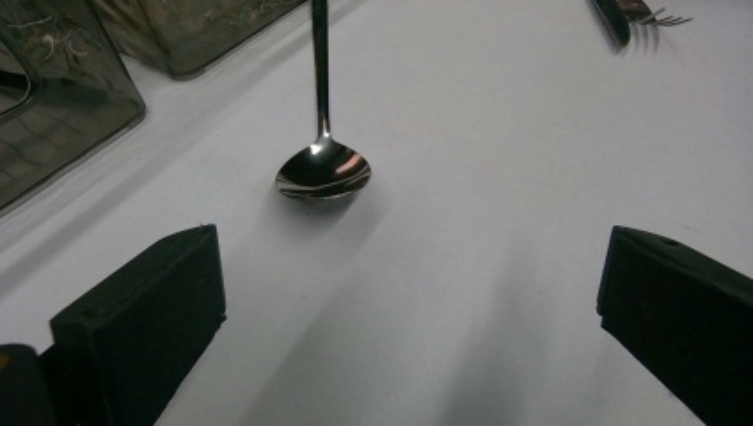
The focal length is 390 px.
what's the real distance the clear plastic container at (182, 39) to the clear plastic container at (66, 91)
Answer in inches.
roughly 2.3in
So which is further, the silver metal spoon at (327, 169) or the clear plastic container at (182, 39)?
The clear plastic container, by depth.
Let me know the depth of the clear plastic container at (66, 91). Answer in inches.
5.8in, roughly.
